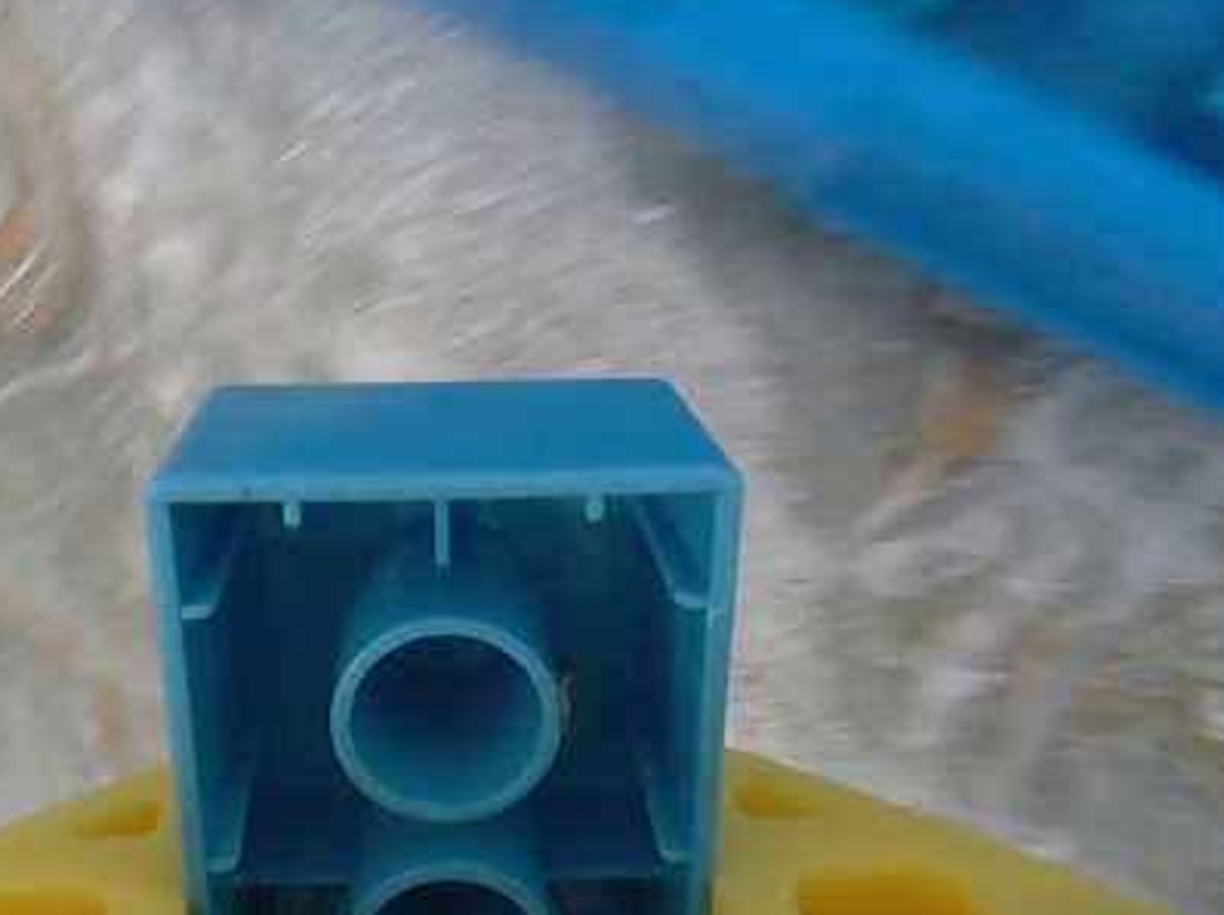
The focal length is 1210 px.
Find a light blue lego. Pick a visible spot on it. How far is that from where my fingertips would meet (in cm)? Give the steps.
Where the fingertips would meet: at (446, 814), depth ≈ 9.3 cm
Light blue lego: at (445, 596), depth ≈ 7.3 cm
Ahead = object depth − fingertip depth = 7.3 − 9.3 = -2.0 cm
Right of the fingertips ≈ 0.0 cm
Down from the fingertips ≈ -2.1 cm
Distance = √(ahead² + right² + down²) = √((-2.0)² + 0.0² + (-2.1)²) = 2.9 cm
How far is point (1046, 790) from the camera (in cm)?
18.8
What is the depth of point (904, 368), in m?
0.193
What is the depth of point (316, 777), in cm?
8.4
